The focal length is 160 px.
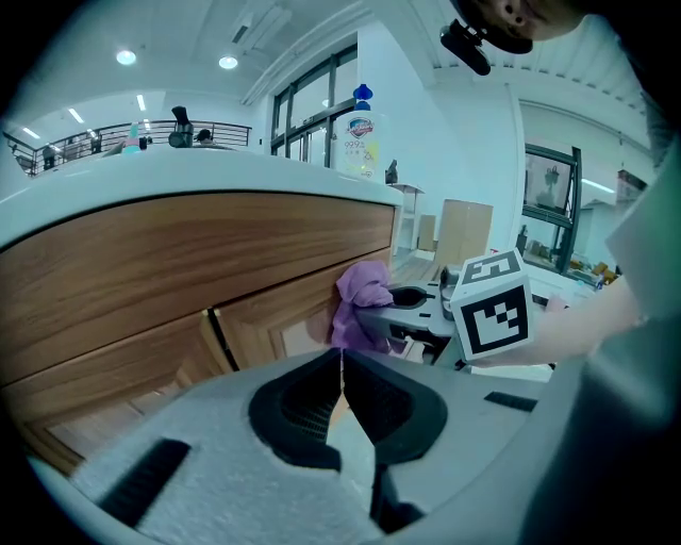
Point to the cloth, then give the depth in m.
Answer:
(361,303), 0.194 m

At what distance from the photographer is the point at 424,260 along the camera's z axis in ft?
6.471

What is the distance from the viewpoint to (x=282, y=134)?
3590 millimetres

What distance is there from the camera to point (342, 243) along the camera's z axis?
0.588ft

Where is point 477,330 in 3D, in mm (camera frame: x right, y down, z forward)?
(110, 48, 101)

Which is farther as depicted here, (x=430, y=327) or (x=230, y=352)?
(x=430, y=327)

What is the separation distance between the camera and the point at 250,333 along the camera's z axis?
0.384ft

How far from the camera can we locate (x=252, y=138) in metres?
3.931

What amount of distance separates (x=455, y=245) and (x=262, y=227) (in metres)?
2.331

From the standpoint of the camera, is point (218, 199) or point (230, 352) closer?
point (218, 199)

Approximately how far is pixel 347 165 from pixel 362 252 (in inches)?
6.25

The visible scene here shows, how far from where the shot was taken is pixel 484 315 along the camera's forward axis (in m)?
0.096

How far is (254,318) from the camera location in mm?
117

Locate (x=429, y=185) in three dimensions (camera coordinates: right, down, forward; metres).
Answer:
(1.184, -1.118, 1.820)

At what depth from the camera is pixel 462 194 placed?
160.7cm

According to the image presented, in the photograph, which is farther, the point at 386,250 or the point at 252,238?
the point at 386,250

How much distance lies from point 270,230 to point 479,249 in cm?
238.2

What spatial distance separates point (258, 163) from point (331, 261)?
114 millimetres
